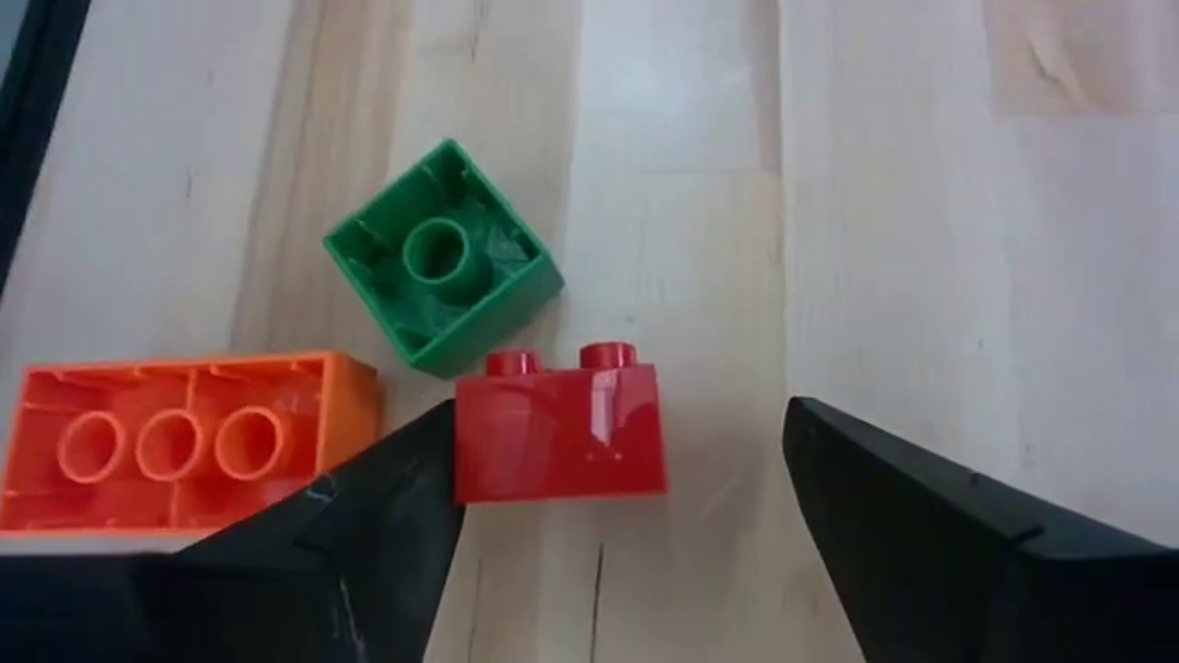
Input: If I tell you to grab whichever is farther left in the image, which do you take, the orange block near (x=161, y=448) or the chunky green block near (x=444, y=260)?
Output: the orange block
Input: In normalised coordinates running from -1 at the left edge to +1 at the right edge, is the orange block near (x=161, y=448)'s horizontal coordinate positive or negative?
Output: negative
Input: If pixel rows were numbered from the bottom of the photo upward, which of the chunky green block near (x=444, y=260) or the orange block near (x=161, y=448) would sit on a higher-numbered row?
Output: the chunky green block
